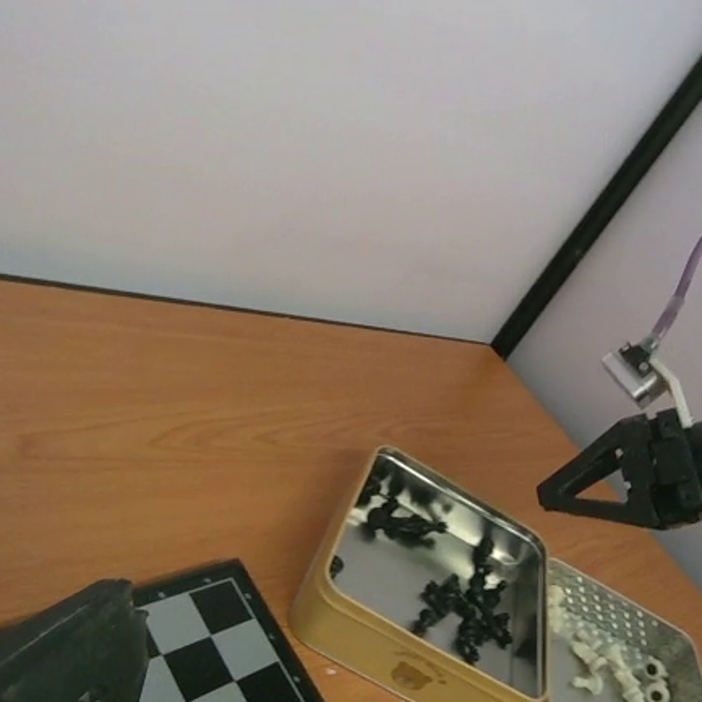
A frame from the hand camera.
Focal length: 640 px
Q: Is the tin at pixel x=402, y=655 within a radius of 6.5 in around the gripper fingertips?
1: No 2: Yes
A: 1: No
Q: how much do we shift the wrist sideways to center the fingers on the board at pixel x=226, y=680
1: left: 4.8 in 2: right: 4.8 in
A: 1: left: 4.8 in
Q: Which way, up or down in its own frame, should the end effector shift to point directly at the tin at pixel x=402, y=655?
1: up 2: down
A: 2: down
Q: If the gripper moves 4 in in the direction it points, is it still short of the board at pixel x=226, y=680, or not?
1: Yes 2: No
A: 1: Yes
